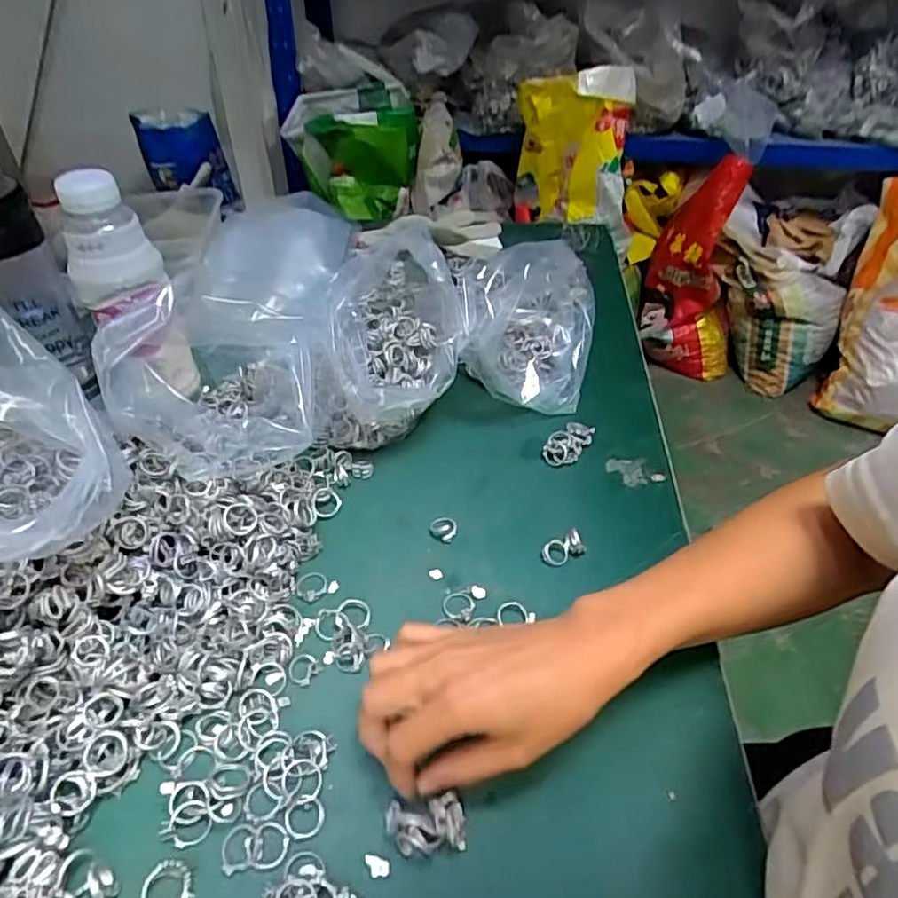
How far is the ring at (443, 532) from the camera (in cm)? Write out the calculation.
Opposite edges: (429, 530), (457, 530)
True size ≈ 2.1 cm
Size in the image = 457 - 429 = 28 px
Focal length ≈ 630 px
Distance = focal length × true size / size in the image = 630 × 2.1 / 28 = 47.2 cm
